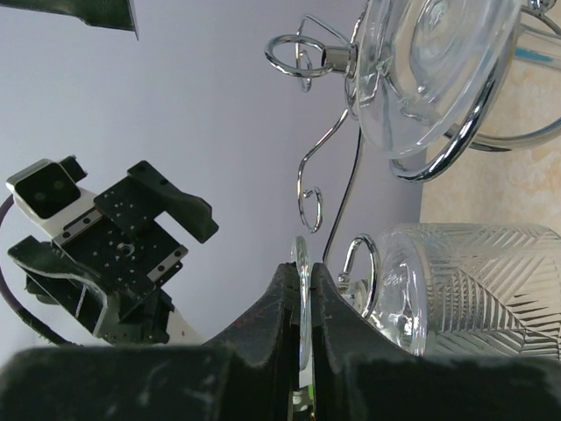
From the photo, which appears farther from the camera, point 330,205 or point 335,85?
point 330,205

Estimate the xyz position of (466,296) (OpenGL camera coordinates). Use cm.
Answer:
(6.6, -3.0, -12.9)

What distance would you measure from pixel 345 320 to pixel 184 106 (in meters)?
0.77

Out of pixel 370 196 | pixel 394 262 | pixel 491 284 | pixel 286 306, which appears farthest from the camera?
pixel 370 196

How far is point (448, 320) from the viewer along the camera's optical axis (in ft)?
0.42

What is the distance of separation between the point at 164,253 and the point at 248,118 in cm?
50.1

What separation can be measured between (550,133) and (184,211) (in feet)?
0.91

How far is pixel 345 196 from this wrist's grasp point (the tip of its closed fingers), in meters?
0.71

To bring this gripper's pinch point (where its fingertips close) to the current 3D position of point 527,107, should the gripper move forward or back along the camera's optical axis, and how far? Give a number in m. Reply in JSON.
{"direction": "forward", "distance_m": 0.338}

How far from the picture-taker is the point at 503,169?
53.7cm

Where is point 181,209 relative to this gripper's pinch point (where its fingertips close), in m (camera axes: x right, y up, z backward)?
(-0.097, 0.023, -0.194)

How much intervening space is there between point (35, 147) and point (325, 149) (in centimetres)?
58.0

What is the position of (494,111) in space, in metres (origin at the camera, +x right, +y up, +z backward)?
(0.333, 0.154, -0.558)

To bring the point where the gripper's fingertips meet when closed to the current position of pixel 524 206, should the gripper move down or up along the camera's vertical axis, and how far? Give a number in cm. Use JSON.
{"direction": "up", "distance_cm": 2.7}

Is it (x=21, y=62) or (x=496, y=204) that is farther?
(x=21, y=62)

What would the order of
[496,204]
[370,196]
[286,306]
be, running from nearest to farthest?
[286,306], [496,204], [370,196]

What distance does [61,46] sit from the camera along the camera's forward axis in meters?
0.75

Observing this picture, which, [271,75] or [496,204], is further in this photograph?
[271,75]

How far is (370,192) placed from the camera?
85.6 centimetres

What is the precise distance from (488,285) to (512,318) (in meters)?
0.01

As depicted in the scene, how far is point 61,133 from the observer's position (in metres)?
0.78

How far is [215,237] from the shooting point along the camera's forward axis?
2.803 ft

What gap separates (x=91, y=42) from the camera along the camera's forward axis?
2.457 feet

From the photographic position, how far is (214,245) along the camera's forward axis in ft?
2.81

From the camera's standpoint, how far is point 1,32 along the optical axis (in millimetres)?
736

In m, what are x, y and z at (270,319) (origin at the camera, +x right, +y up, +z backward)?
(-0.002, -0.025, -0.086)

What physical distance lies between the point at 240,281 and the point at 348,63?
747mm
